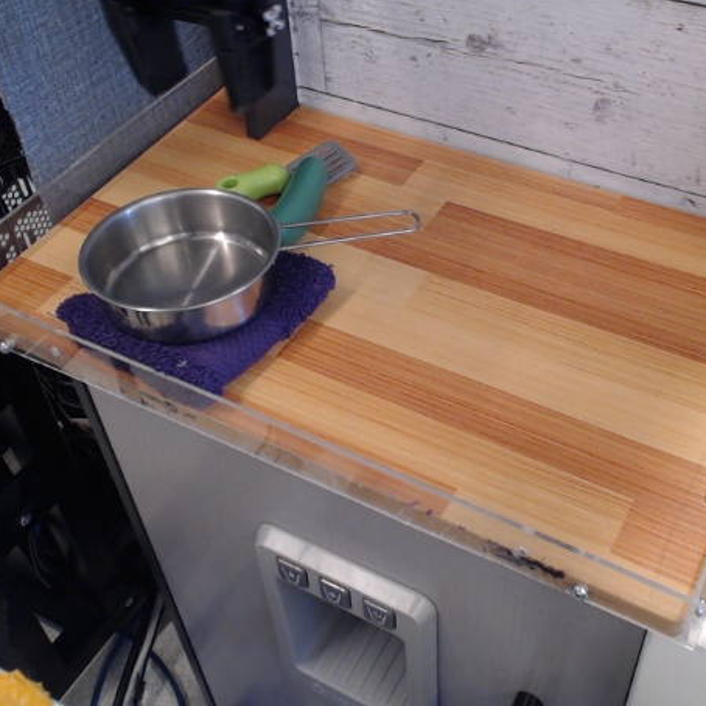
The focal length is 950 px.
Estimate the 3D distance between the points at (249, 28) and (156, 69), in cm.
7.3
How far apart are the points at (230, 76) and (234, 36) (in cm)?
2.2
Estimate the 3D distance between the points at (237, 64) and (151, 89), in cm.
6.7
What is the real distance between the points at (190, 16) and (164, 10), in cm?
1.6
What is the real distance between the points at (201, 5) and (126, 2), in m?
0.042
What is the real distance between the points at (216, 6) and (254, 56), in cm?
3.3
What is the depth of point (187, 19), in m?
0.425
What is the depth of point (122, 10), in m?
0.430
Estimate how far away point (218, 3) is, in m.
0.404
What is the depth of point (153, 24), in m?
0.448
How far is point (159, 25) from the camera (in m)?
0.453
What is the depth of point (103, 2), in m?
0.433
